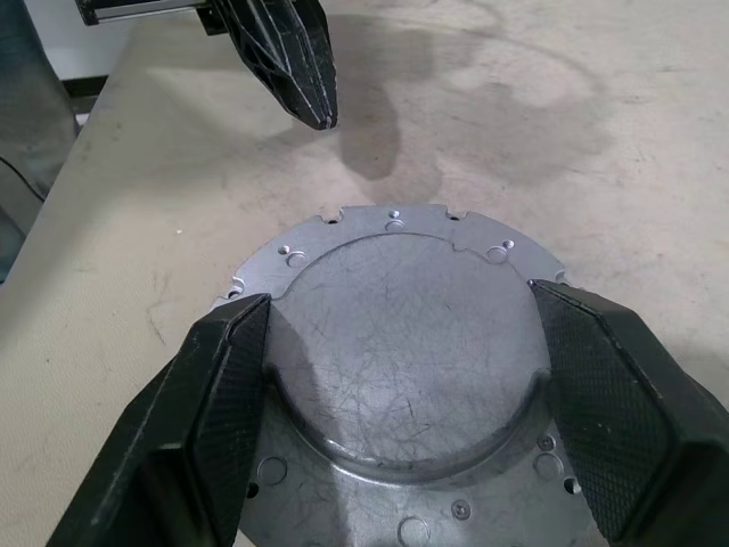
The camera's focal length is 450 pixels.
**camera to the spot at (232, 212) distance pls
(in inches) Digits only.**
6.5

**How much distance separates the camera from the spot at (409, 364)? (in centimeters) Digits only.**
9.0

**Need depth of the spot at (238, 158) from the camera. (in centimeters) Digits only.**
18.4

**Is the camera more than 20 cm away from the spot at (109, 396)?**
nope

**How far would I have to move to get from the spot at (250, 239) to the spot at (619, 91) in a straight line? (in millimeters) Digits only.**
181

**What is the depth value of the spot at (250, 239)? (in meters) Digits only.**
0.156

